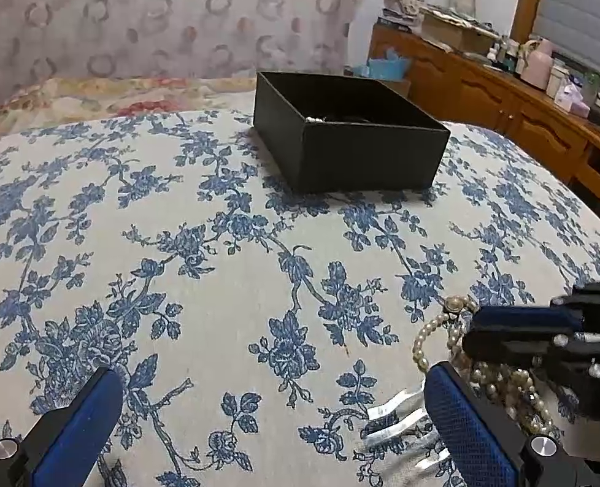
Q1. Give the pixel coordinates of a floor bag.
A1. I can't spot any floor bag.

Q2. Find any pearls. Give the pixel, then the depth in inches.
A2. 444,330, 7.7 inches

